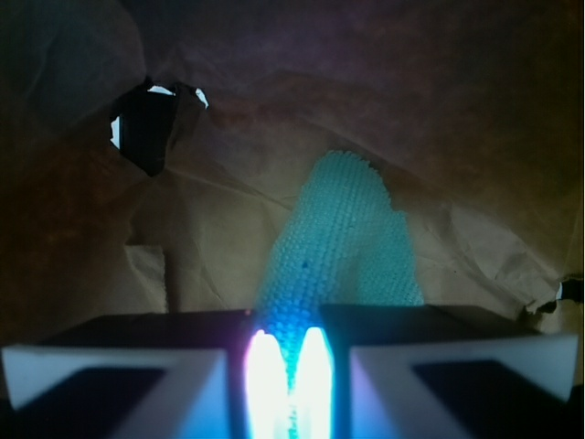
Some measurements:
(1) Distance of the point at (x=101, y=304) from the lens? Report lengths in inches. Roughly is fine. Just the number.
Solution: 4
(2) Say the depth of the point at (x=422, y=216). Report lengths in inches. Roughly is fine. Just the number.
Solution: 5
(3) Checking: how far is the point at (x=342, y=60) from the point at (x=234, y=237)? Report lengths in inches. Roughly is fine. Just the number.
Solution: 3
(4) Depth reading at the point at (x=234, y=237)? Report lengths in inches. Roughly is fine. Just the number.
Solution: 5
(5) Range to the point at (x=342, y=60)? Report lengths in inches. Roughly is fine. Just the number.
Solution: 3
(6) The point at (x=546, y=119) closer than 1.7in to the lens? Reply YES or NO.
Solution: NO.
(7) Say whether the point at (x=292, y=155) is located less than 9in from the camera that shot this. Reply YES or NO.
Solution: YES.
